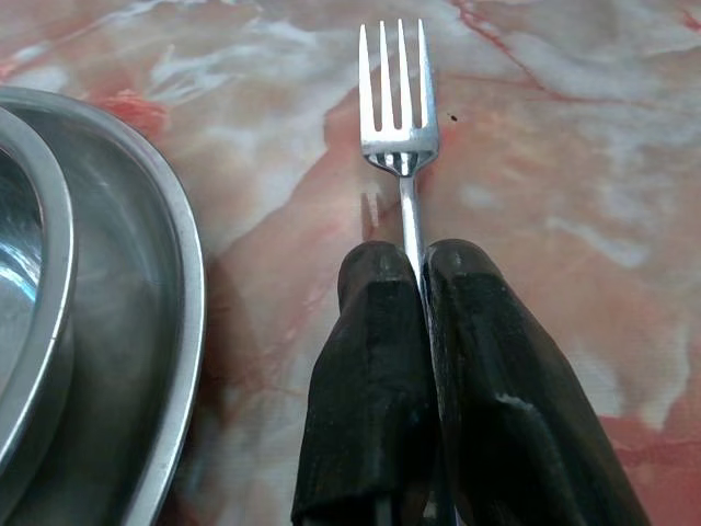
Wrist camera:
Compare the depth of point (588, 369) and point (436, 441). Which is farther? Point (588, 369).
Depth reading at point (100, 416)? 10.6cm.
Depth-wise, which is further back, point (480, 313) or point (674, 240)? Point (674, 240).
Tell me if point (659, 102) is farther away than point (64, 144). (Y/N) Y.
